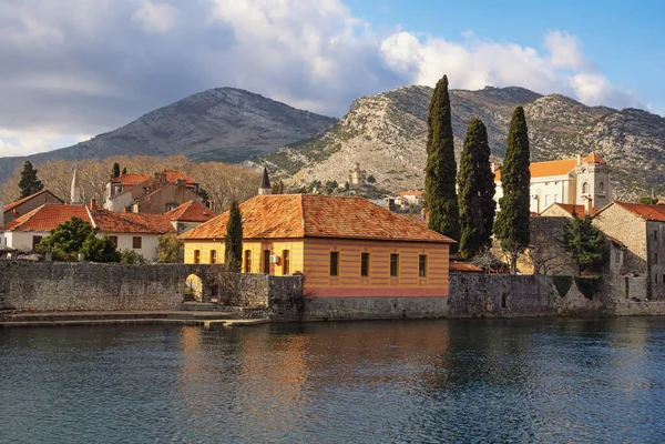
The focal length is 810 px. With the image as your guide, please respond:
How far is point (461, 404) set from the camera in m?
24.4

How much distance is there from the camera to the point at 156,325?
3953 cm

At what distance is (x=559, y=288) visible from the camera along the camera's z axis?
56.2 meters

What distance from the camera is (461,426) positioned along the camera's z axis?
71.2 feet

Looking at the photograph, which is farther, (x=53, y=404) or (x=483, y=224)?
(x=483, y=224)

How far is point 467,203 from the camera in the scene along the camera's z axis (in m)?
58.8

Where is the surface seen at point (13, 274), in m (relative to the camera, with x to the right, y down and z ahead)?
(-15.61, 2.58, 39.50)

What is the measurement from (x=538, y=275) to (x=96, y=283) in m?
29.7

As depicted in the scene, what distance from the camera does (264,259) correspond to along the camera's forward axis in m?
47.6

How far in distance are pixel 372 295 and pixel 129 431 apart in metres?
27.4

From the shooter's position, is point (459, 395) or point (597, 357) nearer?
point (459, 395)

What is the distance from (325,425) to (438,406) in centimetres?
432

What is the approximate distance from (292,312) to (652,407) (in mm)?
22310

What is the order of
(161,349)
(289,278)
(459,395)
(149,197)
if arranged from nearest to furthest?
(459,395) → (161,349) → (289,278) → (149,197)

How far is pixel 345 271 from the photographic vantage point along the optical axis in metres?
45.4

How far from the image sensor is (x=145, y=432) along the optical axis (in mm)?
20000

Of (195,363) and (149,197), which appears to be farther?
(149,197)

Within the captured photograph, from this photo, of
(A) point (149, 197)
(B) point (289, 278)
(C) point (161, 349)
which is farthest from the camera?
(A) point (149, 197)

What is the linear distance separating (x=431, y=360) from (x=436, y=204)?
79.5ft

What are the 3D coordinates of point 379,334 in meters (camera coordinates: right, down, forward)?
(2.29, 5.47, 39.19)

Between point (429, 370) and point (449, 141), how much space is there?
28.6 m

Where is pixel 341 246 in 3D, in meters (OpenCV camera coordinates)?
(0.53, 1.40, 45.34)

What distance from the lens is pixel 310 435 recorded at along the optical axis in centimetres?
2025
